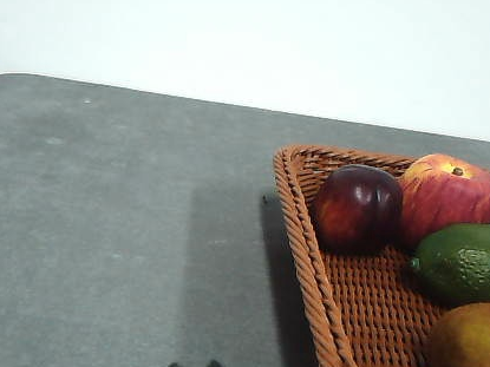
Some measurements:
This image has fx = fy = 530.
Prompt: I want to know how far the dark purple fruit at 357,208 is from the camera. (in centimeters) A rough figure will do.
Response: about 36 cm

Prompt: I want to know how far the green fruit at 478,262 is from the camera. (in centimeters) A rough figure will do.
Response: about 33 cm

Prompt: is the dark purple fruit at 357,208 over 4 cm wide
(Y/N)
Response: Y

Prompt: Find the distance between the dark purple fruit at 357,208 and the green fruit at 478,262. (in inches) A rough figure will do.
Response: about 3 in

